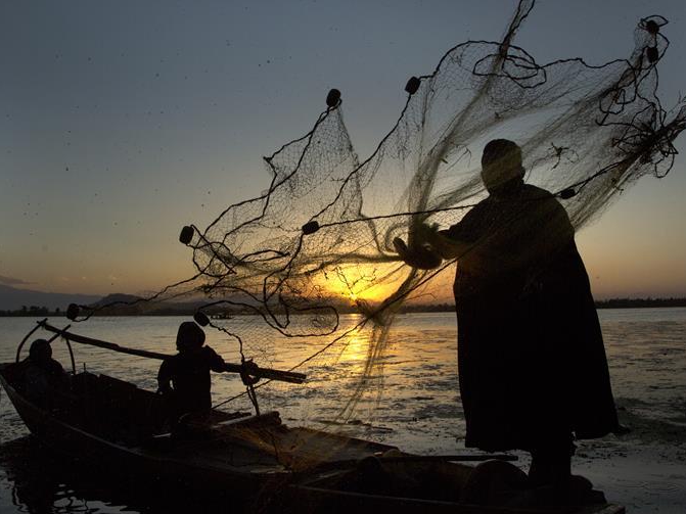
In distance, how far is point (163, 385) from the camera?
7362mm

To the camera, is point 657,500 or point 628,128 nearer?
point 628,128

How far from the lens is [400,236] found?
435 cm

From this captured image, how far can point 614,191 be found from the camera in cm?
427

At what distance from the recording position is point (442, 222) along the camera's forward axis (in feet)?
14.0

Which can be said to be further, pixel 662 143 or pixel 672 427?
pixel 672 427

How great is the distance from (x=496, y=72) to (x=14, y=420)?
40.9ft

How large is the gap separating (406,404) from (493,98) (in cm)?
984

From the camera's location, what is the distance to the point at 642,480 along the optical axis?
23.5ft

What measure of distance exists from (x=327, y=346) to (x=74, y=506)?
4.56m

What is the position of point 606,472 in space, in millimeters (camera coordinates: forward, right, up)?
(7510, 3157, -2579)

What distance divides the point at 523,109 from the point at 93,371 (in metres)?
20.3

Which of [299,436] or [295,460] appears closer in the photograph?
[295,460]

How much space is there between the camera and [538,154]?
4.22 m

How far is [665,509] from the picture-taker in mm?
6195

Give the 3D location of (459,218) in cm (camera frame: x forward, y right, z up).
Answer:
(428, 80, 27)

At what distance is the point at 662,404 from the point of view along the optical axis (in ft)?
39.9

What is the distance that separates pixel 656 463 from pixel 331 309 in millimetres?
5514

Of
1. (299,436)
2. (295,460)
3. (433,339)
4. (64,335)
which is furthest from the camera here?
(433,339)

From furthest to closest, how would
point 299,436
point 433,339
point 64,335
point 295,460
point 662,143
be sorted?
point 433,339 > point 64,335 > point 299,436 > point 295,460 > point 662,143

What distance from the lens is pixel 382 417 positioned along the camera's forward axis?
11605 mm

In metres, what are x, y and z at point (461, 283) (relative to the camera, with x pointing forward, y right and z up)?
(4.28, 0.81, -0.18)

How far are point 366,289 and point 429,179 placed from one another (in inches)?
38.3
